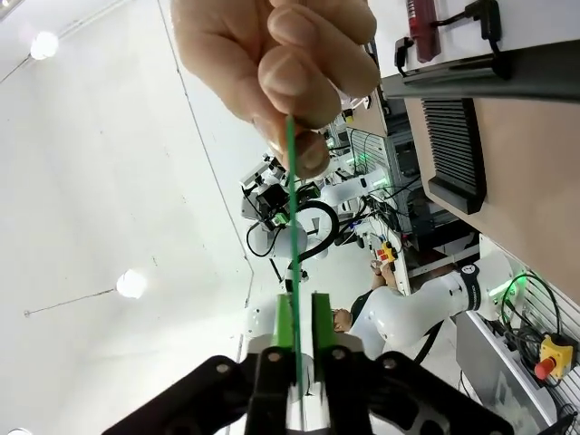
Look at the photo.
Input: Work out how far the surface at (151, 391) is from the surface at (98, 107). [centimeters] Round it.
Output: 409 cm.
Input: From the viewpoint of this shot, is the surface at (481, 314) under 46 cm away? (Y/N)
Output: N.
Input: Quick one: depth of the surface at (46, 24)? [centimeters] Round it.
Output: 297 cm.
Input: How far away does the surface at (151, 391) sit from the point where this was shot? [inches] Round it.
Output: 134 in.
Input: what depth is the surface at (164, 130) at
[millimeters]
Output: 4487 mm.
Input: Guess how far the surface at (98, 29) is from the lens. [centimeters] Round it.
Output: 366 cm.
